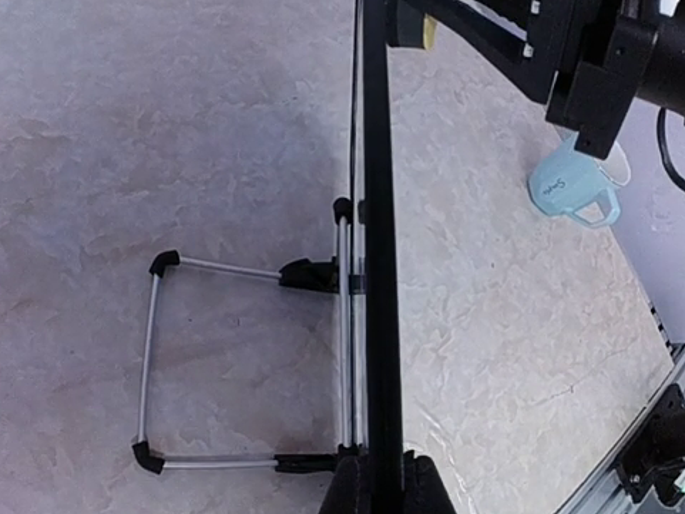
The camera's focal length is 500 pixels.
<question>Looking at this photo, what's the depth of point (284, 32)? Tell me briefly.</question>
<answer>About 507 millimeters.</answer>
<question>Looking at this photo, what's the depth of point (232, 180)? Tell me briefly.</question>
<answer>About 414 millimeters.</answer>
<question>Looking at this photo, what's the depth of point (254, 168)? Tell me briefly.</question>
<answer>About 429 millimeters.</answer>
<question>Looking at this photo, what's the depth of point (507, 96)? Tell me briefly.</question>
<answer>About 656 millimeters.</answer>
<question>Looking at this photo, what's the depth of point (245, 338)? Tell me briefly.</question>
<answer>About 370 millimeters.</answer>
